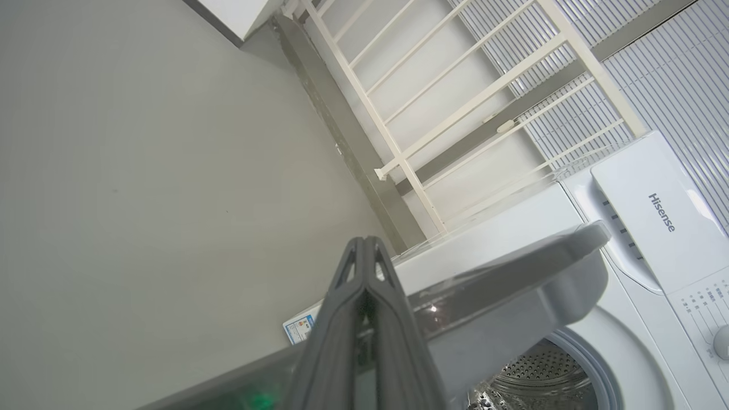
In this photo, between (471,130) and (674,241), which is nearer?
(674,241)

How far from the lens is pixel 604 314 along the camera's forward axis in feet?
1.240

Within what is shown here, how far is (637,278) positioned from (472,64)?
94.2cm

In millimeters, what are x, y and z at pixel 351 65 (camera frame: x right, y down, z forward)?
(-61, -612, 1269)

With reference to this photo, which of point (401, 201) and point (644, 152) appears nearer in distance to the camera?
point (644, 152)

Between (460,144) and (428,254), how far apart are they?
0.788m

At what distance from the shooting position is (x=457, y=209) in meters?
1.183

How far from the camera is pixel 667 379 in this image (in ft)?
1.158

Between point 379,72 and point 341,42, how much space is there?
0.246 meters

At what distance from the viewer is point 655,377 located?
360 millimetres

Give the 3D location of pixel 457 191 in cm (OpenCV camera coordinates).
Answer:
(38.7, -3.2, 117.0)

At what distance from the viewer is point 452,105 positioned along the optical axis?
1.118 metres

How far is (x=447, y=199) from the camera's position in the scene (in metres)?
1.195

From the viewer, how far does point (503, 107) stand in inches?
40.06

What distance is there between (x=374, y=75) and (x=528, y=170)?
0.756m

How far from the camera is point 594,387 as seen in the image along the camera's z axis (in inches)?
15.95

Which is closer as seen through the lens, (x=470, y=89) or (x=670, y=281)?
(x=670, y=281)

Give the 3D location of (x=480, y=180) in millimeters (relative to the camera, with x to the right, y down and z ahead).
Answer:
(467, -75, 1120)

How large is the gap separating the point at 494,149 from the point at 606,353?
81.8 centimetres

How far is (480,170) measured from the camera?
1.111m

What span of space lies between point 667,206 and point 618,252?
78mm

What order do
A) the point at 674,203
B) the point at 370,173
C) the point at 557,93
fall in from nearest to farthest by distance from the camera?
the point at 674,203 < the point at 557,93 < the point at 370,173

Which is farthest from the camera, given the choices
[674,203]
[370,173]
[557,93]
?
[370,173]
